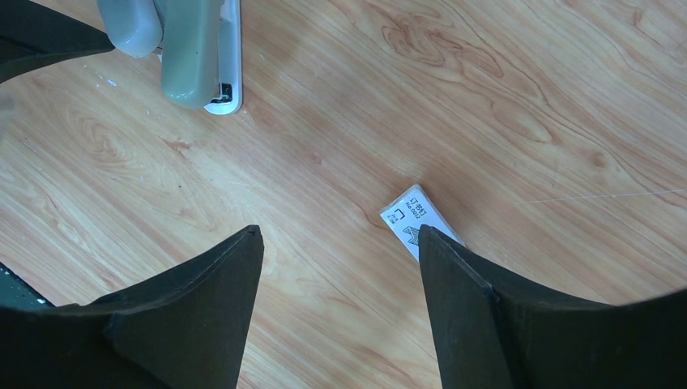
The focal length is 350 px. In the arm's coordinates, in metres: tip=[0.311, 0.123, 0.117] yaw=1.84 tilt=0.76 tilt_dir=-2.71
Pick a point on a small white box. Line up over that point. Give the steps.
Small white box: at (411, 212)
Where the gripper would land: (356, 199)
Error right in the picture ~ 0.038 m
Error up in the picture ~ -0.005 m
Picture right, in the arm's axes = (cos(yaw), sin(yaw)) = (cos(1.84), sin(1.84)) = (-0.266, 0.964)
Picture up, in the arm's axes = (-sin(yaw), cos(yaw)) = (-0.964, -0.266)
Move = error right * picture right + error up * picture up = 0.038 * (-0.266, 0.964) + (-0.005) * (-0.964, -0.266) = (-0.005, 0.038) m
Target = tip + move = (0.311, 0.123) + (-0.005, 0.038) = (0.306, 0.161) m
Length of the move = sqrt((-0.005)**2 + 0.038**2) = 0.038 m
Already lined up (within 0.02 m)? 0.038 >= 0.02, so no
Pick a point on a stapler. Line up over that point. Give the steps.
Stapler: at (187, 28)
Where the gripper would land: (356, 199)
Error right in the picture ~ -0.093 m
Error up in the picture ~ 0.108 m
Picture right, in the arm's axes = (cos(yaw), sin(yaw)) = (cos(1.84), sin(1.84)) = (-0.266, 0.964)
Picture up, in the arm's axes = (-sin(yaw), cos(yaw)) = (-0.964, -0.266)
Move = error right * picture right + error up * picture up = -0.093 * (-0.266, 0.964) + 0.108 * (-0.964, -0.266) = (-0.079, -0.118) m
Target = tip + move = (0.311, 0.123) + (-0.079, -0.118) = (0.232, 0.005) m
Length of the move = sqrt((-0.079)**2 + (-0.118)**2) = 0.142 m
Already lined up (within 0.02 m)? 0.142 >= 0.02, so no
